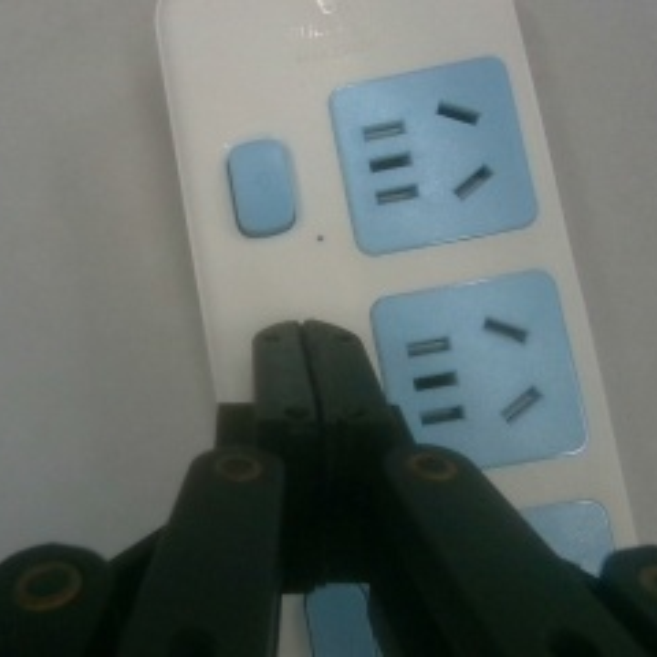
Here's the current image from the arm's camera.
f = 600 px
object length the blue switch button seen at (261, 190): 1.8 cm
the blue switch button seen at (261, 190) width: 1.2 cm
